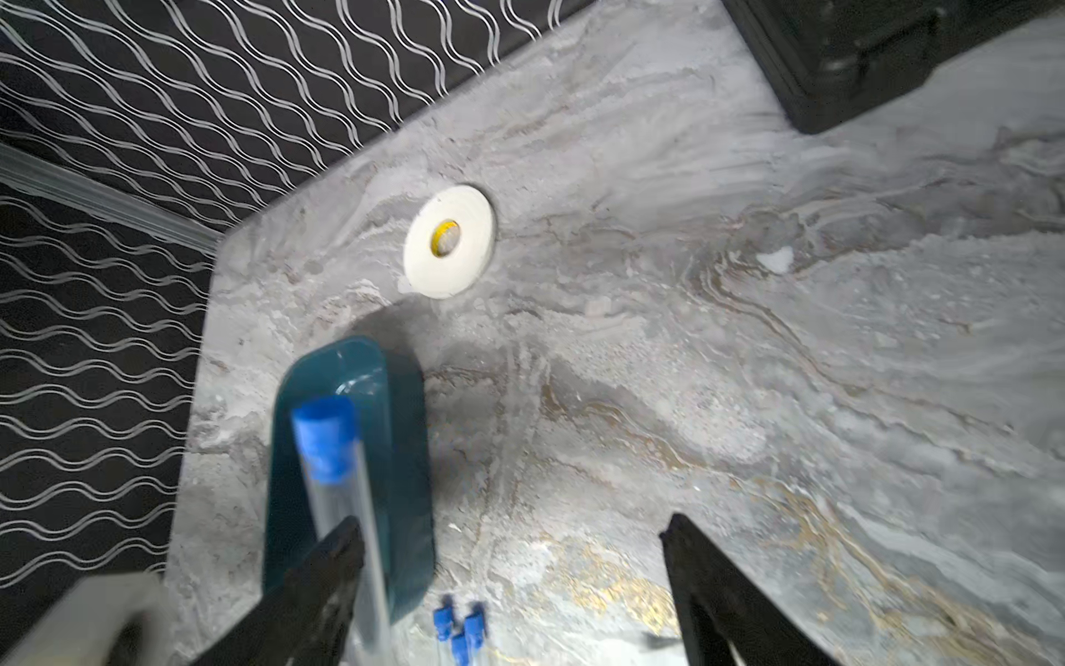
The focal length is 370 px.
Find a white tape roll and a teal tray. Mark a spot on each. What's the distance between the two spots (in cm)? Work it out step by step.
White tape roll: at (452, 227), depth ≈ 41.9 cm
Teal tray: at (353, 368), depth ≈ 41.8 cm
Offset across the image ≈ 18.5 cm
Depth offset = 41.9 − 41.8 = 0.1 cm
Distance = √(offset across the image² + depth offset²) = √(18.5² + 0.1²) = 18.5 cm
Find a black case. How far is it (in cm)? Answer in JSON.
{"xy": [841, 54], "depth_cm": 21.7}
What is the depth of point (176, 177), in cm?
61.1
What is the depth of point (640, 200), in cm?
32.4
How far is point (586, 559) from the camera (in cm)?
28.0
